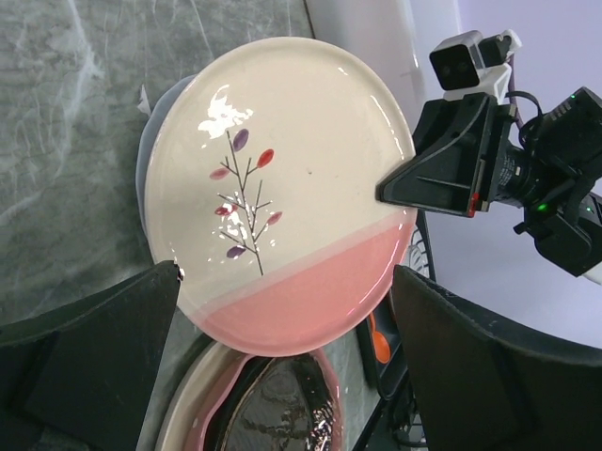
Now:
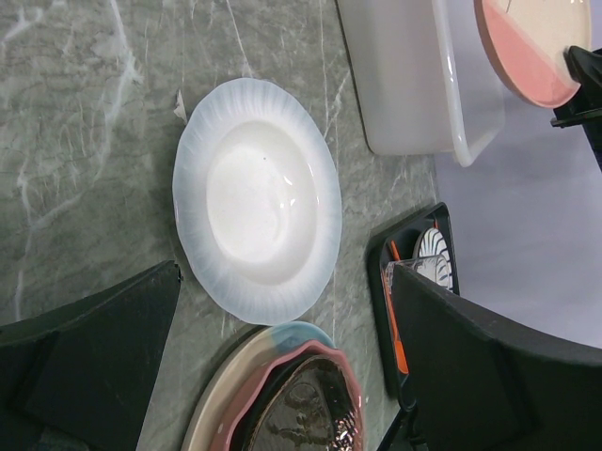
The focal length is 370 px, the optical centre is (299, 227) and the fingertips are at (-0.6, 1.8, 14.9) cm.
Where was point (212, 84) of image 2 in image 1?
[176, 78]
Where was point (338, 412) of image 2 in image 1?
[315, 403]
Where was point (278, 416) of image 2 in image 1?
[255, 409]
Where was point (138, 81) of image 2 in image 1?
[99, 76]
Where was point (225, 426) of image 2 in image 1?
[200, 420]
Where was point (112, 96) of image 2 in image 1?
[71, 91]
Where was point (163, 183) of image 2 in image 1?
[128, 179]
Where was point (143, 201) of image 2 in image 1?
[108, 198]
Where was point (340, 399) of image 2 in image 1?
[318, 390]
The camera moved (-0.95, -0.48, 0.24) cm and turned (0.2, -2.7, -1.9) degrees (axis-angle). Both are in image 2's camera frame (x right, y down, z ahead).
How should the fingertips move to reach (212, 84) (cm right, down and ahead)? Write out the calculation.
Same point in image 1: (176, 78)
Lens distortion: small
Without the rotation = (176, 78) rotated by (-0.2, 2.7, 1.9) degrees = (200, 78)
Disparity in x = 200 − 212 = -12 px
Pixels from centre = 200 − 299 = -99 px
Depth = (focal length × move right − pixels from centre × move ahead) / disparity = (370 × (-0.95) − (-99) × 0.24) / (-12) = (-351.5 − (-23.76)) / (-12) = -327.74 / (-12) = 27.3 cm
Right of the camera ≈ -6.5 cm
Down from the camera ≈ -10.7 cm
Offset = (right, down, depth) − fingertips = (-6.5, -10.7, 27.3) − (-0.6, 1.8, 14.9) = (-5.9, -12.5, 12.4) cm
Between the fingers? no
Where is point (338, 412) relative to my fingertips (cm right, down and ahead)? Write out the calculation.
Same point in image 1: (315, 403)
Lens distortion: small
Without the rotation = (315, 403) rotated by (-0.2, 2.7, 1.9) degrees = (327, 406)
Disparity in x = 327 − 338 = -11 px
Pixels from centre = 327 − 299 = 28 px
Depth = (focal length × move right − pixels from centre × move ahead) / disparity = (370 × (-0.95) − 28 × 0.24) / (-11) = (-351.5 − 6.72) / (-11) = -358.22 / (-11) = 32.6 cm
Right of the camera ≈ 3.4 cm
Down from the camera ≈ 16.5 cm
Offset = (right, down, depth) − fingertips = (3.4, 16.5, 32.6) − (-0.6, 1.8, 14.9) = (4.0, 14.7, 17.7) cm
Between the fingers? no
